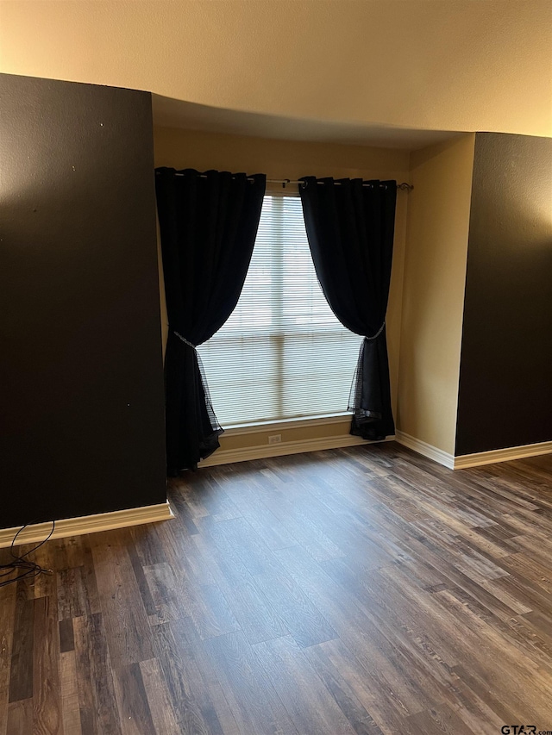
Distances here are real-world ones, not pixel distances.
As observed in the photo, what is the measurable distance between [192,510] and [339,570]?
3.52ft

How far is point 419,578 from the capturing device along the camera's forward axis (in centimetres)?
246

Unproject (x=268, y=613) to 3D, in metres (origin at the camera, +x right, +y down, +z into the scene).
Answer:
(-0.03, 1.07, 2.21)

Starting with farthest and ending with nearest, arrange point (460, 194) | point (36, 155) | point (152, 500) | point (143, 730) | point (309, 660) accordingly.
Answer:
point (460, 194)
point (152, 500)
point (36, 155)
point (309, 660)
point (143, 730)

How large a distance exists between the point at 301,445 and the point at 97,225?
93.8 inches

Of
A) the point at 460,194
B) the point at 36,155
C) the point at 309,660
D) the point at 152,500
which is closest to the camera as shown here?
the point at 309,660

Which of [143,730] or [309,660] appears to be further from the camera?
[309,660]

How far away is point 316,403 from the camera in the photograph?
4.26m

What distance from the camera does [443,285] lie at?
12.7 ft

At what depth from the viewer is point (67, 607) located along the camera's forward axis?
225 cm

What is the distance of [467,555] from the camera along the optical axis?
2668 millimetres

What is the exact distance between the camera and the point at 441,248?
386cm

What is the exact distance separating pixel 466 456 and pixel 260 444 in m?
1.59

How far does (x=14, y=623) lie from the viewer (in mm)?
2150

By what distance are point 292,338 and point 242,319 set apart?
0.46 meters

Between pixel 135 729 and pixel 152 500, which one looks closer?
pixel 135 729

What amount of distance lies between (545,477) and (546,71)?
2751mm

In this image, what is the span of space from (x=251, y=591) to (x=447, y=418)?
2203 mm

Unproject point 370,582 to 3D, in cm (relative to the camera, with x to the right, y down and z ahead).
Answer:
(45, 103, 243)

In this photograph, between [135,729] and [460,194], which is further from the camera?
[460,194]

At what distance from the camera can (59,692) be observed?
1.81 meters

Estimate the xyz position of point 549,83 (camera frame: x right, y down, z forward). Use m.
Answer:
(1.81, -1.88, 3.36)

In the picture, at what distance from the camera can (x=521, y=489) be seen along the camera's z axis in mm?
3492
